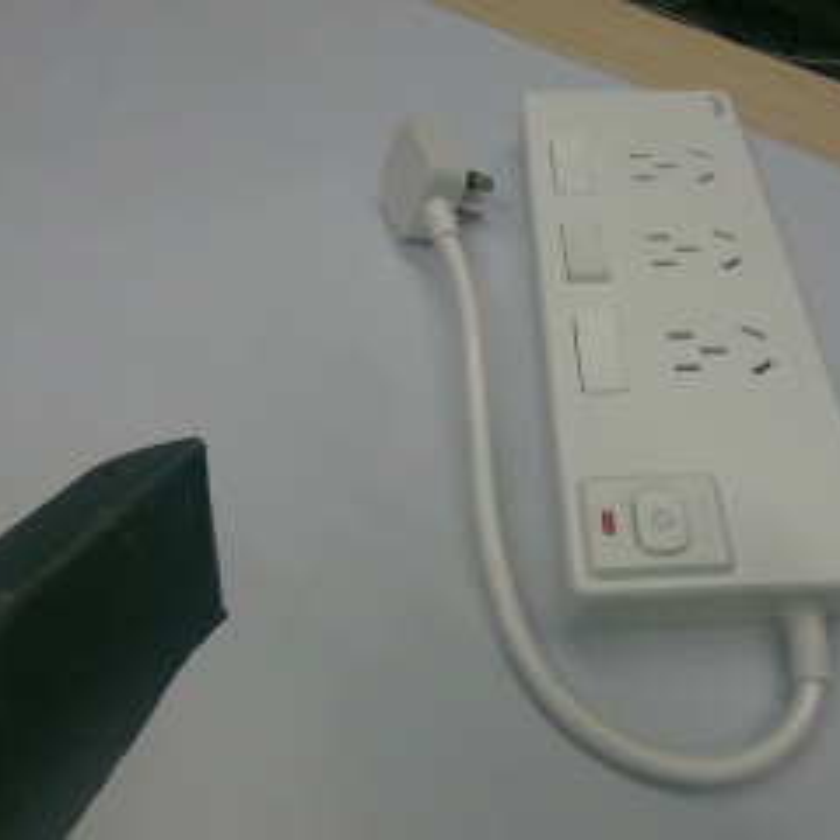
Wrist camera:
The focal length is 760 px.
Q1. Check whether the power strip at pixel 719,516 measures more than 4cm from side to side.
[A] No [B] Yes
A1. [B] Yes

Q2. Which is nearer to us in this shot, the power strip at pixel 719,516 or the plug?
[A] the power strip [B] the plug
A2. [A] the power strip

